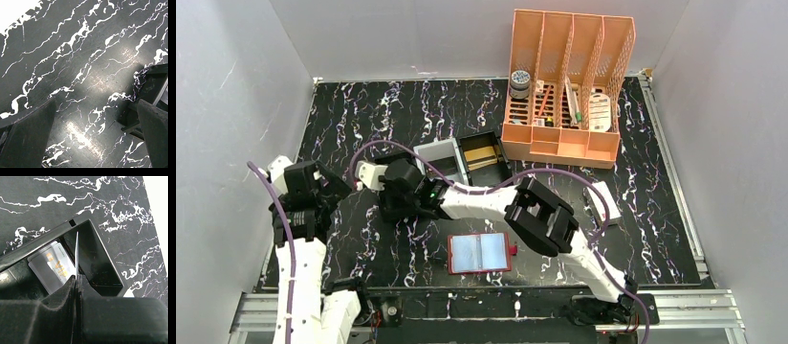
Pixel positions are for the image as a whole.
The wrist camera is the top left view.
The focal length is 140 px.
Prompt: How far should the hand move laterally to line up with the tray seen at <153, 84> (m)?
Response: Roughly 0.12 m to the right.

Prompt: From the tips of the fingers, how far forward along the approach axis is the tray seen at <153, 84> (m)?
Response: Estimated 0.11 m.

